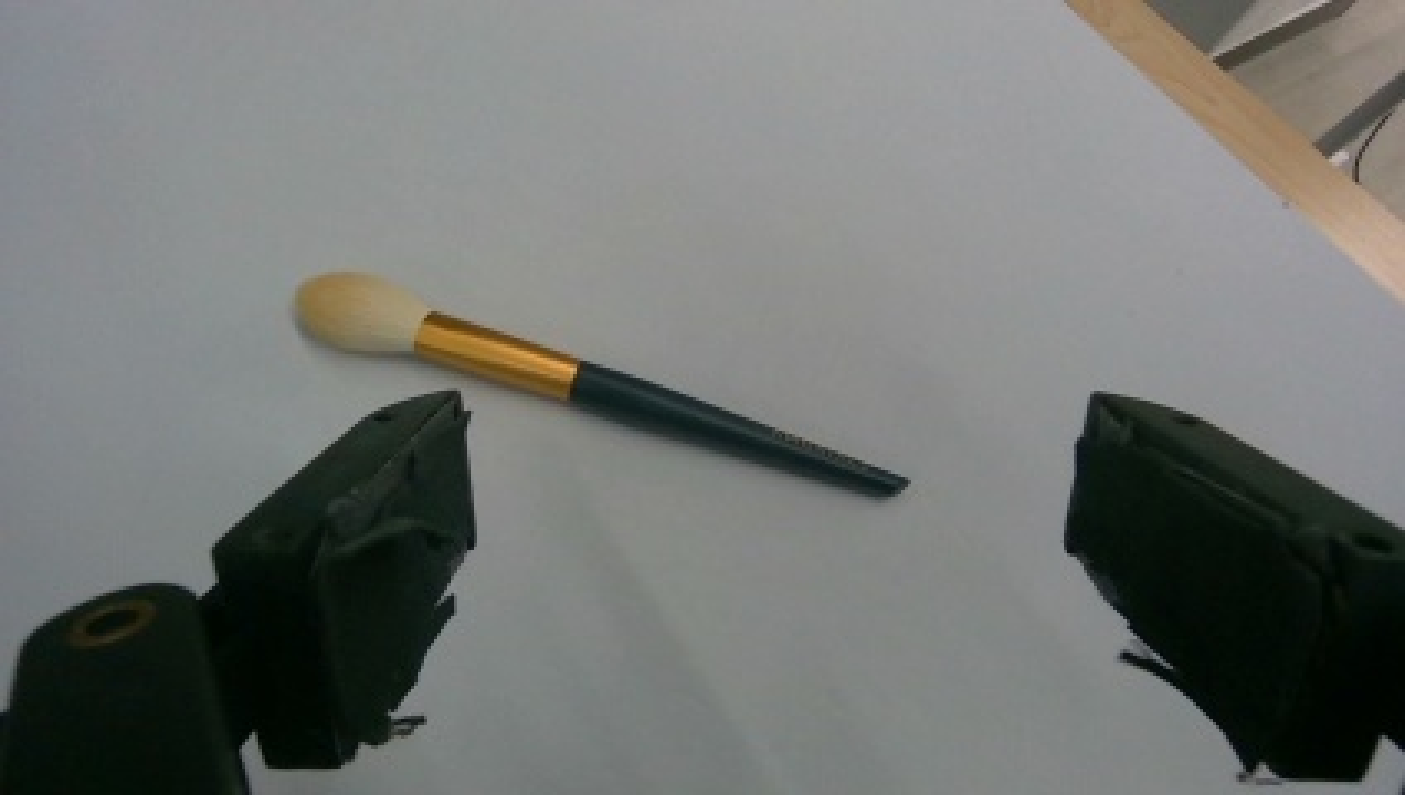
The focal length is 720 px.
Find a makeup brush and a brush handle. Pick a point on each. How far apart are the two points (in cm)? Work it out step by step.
Makeup brush: at (359, 313), depth ~ 20.0 cm
Brush handle: at (618, 395), depth ~ 20.7 cm
Offset across the image ~ 7.5 cm
Depth offset = 20.7 - 20.0 = 0.7 cm
Distance = sqrt(offset across the image**2 + depth offset**2) = sqrt(7.5**2 + 0.7**2) = 7.5 cm
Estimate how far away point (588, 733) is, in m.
0.17
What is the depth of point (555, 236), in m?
0.24
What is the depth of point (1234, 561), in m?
0.07
